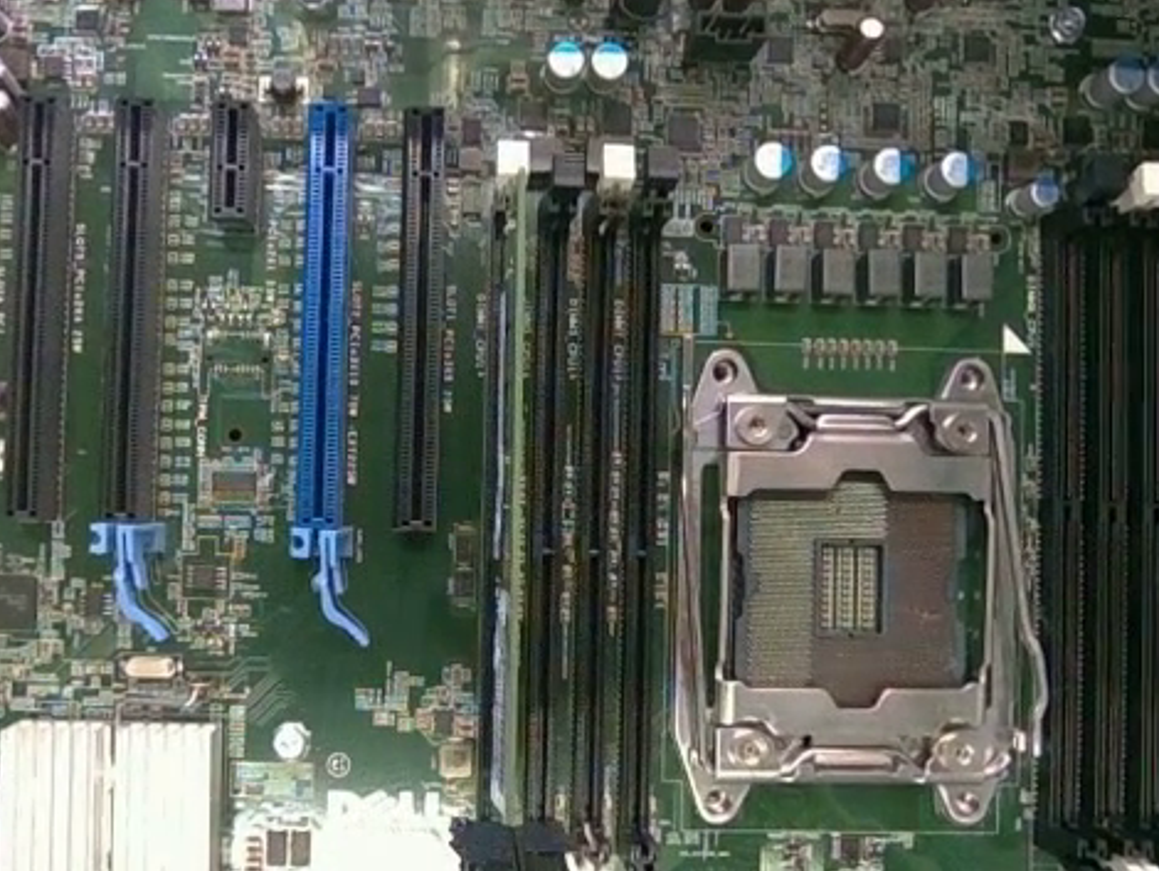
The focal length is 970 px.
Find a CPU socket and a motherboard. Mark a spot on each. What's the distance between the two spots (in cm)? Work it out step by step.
CPU socket: pixel (851, 610), depth ~ 21.5 cm
Motherboard: pixel (511, 371), depth ~ 21.3 cm
Gap across the image ~ 9.2 cm
Depth gap = 21.5 - 21.3 = 0.2 cm
Total distance = sqrt(gap across the image**2 + depth gap**2) = sqrt(9.2**2 + 0.2**2) = 9.2 cm
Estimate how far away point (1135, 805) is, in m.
0.215
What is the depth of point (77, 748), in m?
0.204
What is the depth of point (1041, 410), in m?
0.221
